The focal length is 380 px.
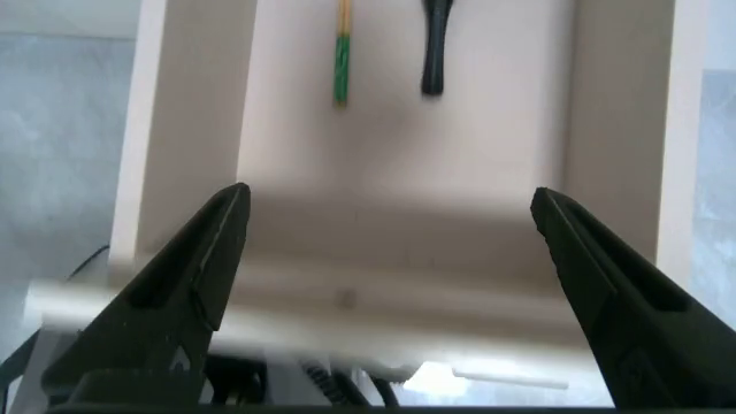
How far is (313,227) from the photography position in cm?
40.4

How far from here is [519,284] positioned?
384mm

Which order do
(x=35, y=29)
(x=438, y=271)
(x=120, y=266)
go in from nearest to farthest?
1. (x=120, y=266)
2. (x=438, y=271)
3. (x=35, y=29)

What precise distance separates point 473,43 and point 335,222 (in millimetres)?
243

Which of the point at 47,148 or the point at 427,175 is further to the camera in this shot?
the point at 47,148

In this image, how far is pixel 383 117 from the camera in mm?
407

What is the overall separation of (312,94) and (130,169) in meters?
0.20

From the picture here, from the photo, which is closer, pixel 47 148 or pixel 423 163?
pixel 423 163

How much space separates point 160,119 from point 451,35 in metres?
0.30

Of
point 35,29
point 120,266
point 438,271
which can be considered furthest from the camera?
point 35,29

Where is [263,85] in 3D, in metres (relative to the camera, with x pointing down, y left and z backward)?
(-0.132, 0.113, -0.414)

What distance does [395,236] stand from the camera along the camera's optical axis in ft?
1.31

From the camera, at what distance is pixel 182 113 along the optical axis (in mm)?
305

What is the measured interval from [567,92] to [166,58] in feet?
1.25

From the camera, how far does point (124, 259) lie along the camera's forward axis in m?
0.27

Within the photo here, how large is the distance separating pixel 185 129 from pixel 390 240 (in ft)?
0.72

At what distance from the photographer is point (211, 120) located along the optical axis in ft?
1.15

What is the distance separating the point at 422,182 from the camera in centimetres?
40.0

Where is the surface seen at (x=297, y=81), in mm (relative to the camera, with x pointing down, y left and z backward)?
(-137, 76, -413)

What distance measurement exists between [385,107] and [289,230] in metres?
0.17

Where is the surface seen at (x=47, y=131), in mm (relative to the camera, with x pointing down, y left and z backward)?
(-170, 735, -861)

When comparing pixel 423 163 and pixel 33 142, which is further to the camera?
pixel 33 142

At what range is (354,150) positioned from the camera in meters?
0.41
